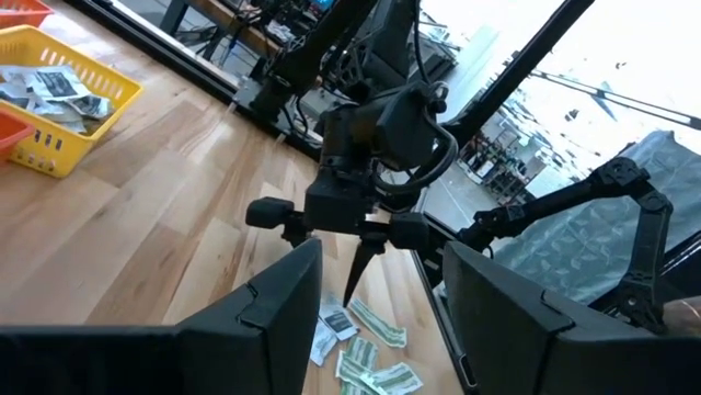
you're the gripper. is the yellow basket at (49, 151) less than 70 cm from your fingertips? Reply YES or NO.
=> YES
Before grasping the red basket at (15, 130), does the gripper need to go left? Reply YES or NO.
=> YES
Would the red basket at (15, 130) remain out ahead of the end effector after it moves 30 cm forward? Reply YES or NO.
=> NO
